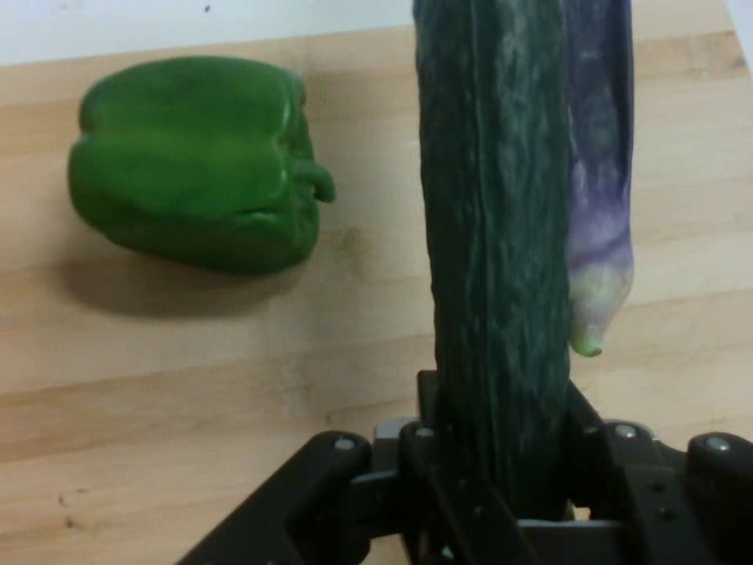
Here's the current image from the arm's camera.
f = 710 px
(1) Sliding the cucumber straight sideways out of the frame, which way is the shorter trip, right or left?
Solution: right
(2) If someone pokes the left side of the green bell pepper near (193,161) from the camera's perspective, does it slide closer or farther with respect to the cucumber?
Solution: closer
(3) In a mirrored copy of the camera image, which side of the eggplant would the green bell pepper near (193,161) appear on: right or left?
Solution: right
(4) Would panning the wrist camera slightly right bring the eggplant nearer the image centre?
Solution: yes
